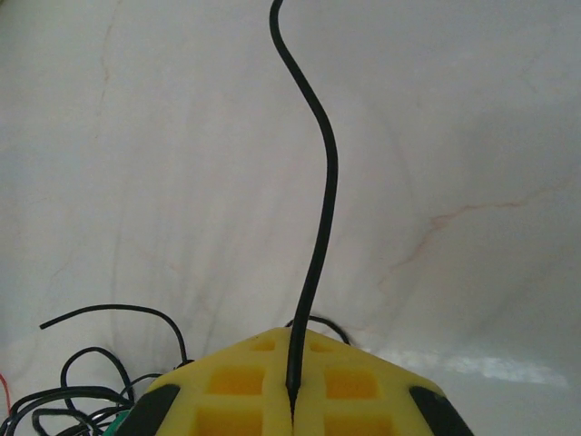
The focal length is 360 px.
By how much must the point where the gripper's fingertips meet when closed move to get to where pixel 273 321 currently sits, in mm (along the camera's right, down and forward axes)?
(-7, 7, 48)

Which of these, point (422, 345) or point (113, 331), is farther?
point (113, 331)

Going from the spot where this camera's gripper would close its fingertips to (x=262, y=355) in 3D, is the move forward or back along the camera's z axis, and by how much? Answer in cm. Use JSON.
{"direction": "back", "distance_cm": 1.8}

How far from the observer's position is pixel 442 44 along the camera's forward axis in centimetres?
9.7

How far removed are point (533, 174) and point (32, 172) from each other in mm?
258

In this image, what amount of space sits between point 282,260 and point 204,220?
4.0 cm

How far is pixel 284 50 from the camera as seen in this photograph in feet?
0.39

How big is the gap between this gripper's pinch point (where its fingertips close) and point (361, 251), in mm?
40

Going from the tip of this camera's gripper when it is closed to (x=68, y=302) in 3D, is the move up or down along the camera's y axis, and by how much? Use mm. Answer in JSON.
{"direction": "down", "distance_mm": 20}

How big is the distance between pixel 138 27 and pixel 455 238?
0.502 ft

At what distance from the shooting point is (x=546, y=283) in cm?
9.4

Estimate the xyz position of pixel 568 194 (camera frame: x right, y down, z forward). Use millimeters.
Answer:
(70, -6, 88)

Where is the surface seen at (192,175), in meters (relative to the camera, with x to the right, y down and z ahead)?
(-0.041, -0.018, 0.151)

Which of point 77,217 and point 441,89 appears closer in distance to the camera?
point 441,89

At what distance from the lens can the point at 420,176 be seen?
0.346ft

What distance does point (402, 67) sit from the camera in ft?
0.34

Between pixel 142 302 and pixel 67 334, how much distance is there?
88 millimetres

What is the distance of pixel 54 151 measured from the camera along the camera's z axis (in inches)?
8.01

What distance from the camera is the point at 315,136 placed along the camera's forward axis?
12.0 centimetres

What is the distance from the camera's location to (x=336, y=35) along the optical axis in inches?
4.38

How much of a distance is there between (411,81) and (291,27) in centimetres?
4.5

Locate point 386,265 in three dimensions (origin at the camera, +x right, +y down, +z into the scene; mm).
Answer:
(31, 15, 115)

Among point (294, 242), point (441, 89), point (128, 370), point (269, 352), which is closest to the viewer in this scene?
point (269, 352)

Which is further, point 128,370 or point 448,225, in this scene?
point 128,370

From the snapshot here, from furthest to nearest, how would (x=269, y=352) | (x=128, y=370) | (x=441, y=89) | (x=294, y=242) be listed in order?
(x=128, y=370)
(x=294, y=242)
(x=441, y=89)
(x=269, y=352)

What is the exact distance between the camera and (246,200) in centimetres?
13.9

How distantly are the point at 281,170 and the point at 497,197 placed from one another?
6.9 cm
